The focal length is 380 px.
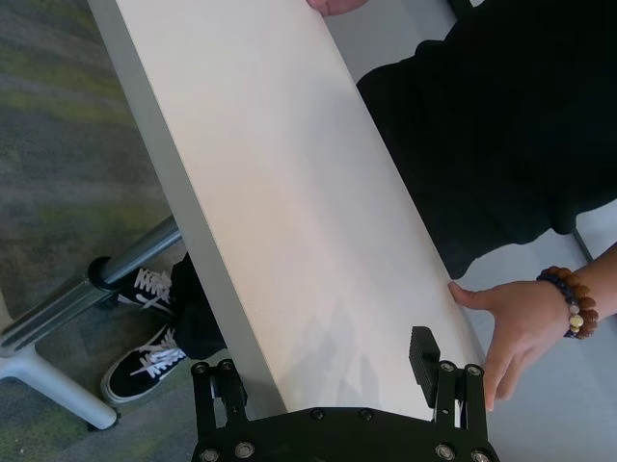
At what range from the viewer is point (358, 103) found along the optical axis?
480 millimetres

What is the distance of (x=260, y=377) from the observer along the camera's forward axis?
0.138 m

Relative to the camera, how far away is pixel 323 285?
0.196 m

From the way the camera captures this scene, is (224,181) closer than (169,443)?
Yes

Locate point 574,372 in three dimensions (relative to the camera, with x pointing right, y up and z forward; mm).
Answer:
(856, -448, 1213)

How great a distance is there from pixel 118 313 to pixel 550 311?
91.9cm

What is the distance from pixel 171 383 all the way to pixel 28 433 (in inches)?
12.57

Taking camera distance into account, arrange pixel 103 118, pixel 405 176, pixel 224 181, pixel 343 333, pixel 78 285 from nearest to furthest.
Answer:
1. pixel 224 181
2. pixel 343 333
3. pixel 78 285
4. pixel 405 176
5. pixel 103 118

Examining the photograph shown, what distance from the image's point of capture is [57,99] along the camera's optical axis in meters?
1.054

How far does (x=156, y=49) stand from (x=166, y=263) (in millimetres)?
1041

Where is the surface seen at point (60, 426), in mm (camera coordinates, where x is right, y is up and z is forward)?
(-495, -387, 751)

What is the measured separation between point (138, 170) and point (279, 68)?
1.039 metres

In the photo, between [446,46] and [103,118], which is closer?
[446,46]

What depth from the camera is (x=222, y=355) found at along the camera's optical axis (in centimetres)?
115.0

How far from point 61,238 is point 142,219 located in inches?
9.48

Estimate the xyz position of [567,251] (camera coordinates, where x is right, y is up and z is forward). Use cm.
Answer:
(81.3, -5.8, 118.3)

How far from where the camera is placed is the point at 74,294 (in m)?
0.507

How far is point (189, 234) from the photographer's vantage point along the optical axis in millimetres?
146

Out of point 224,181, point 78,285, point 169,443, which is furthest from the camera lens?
point 169,443

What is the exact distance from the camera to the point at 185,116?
0.518 ft

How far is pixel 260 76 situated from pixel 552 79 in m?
0.378

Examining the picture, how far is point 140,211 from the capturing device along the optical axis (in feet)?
3.700

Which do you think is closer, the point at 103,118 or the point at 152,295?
the point at 152,295
